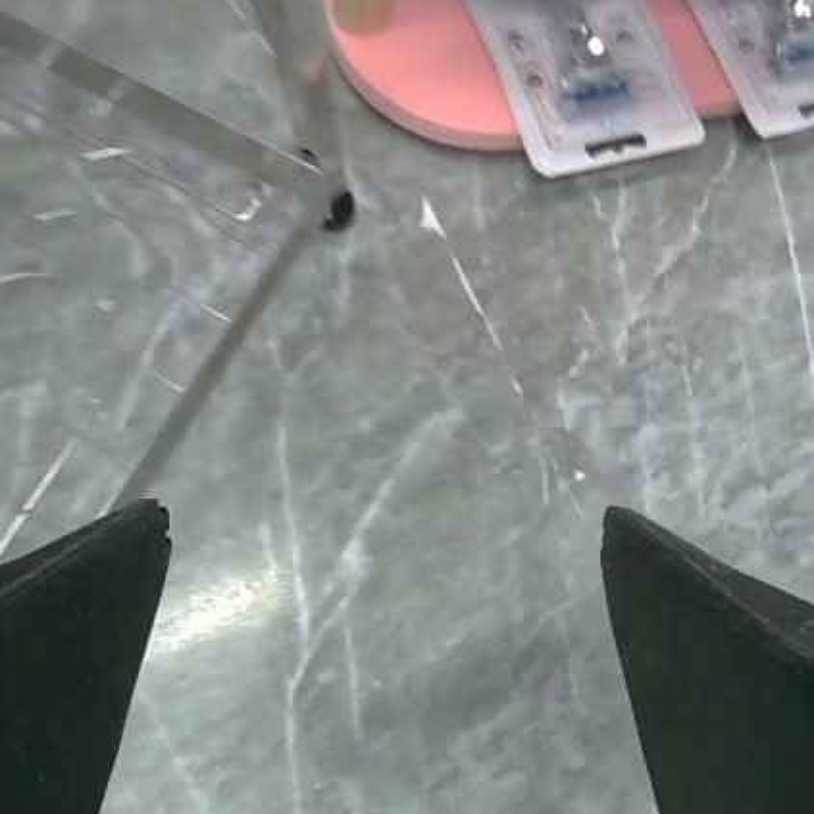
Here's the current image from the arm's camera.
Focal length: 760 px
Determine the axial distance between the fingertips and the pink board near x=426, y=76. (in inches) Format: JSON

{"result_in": 12.9}

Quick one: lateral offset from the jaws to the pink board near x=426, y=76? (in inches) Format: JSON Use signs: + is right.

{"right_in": 0.3}

